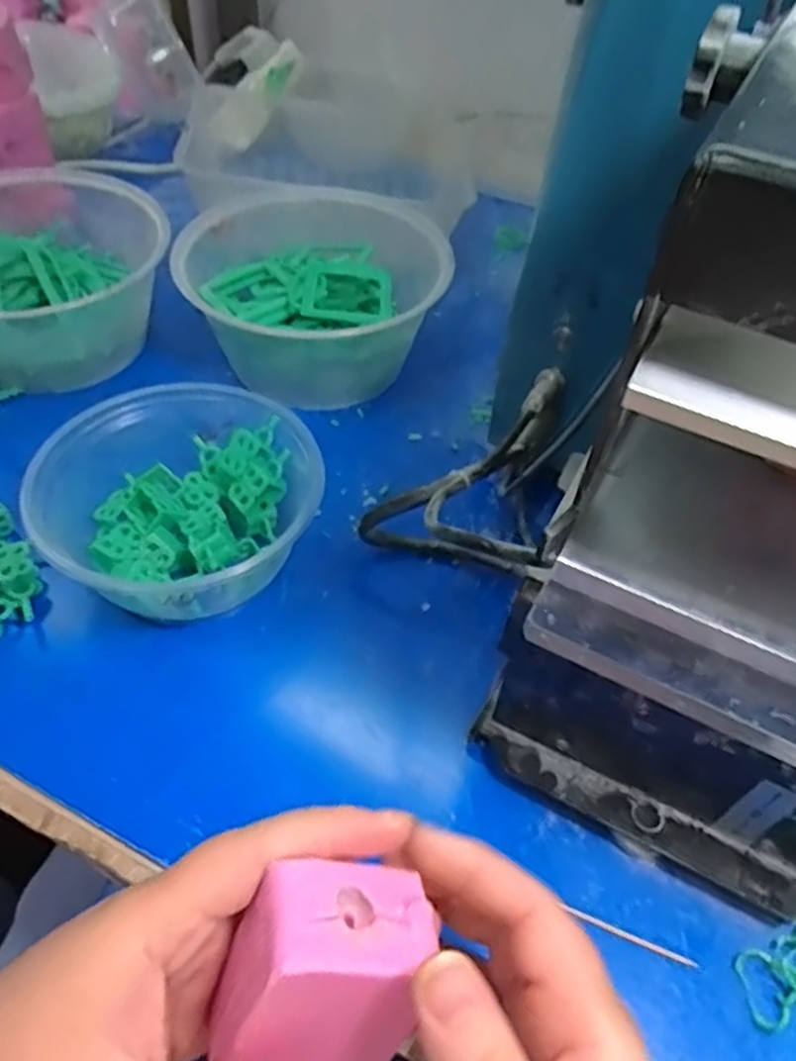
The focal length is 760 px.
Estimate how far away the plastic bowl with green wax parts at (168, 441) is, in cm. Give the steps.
Endpoints: (19, 498), (322, 498)
Physical size ≈ 15.4 cm
Size in the image = 322 - 19 = 303 px
Depth = focal length × physical size / size in the image = 760 × 15.4 / 303 = 38.6 cm
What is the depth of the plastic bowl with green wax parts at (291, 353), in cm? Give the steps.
Endpoints: (170, 273), (454, 273)
Physical size ≈ 18.8 cm
Size in the image = 454 - 170 = 284 px
Depth = focal length × physical size / size in the image = 760 × 18.8 / 284 = 50.3 cm
